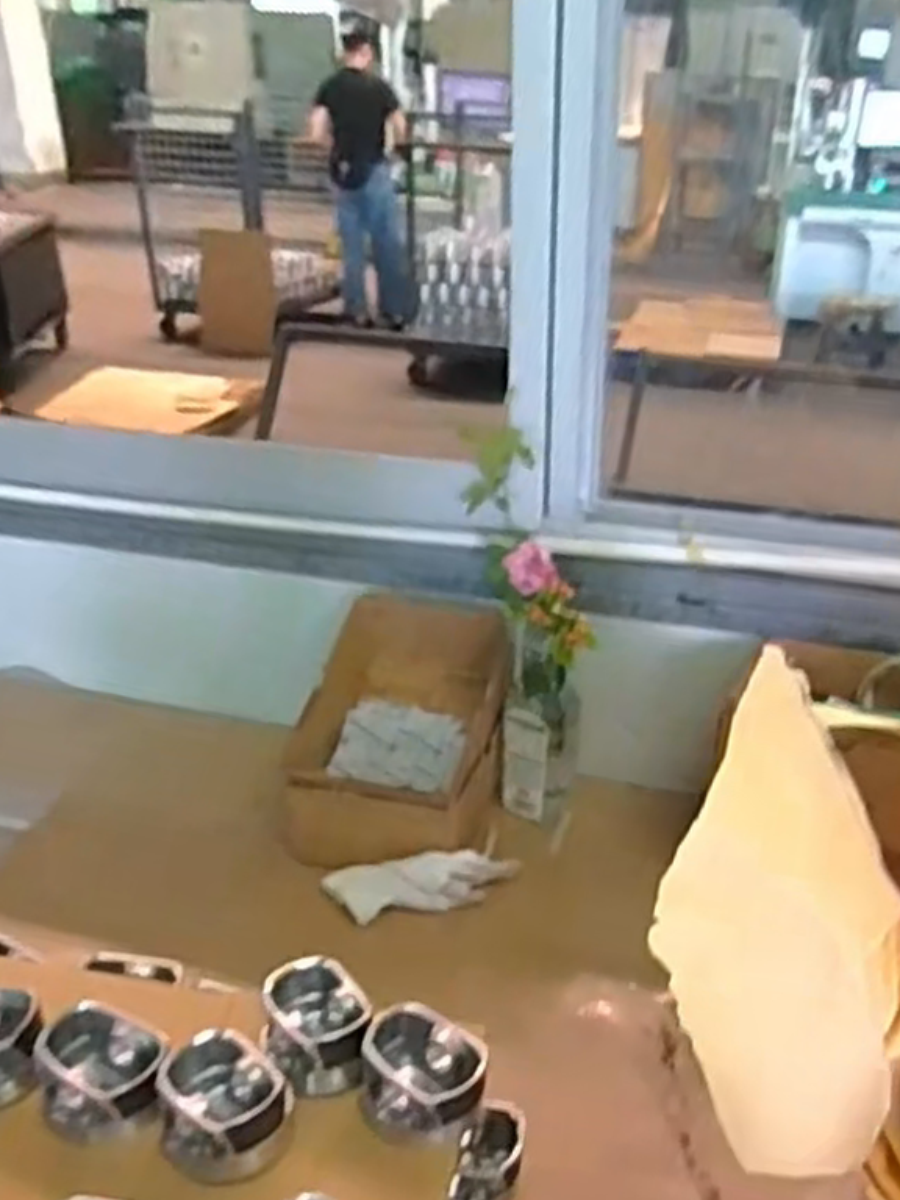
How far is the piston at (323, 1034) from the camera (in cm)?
70.5
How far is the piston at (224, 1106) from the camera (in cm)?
64.8
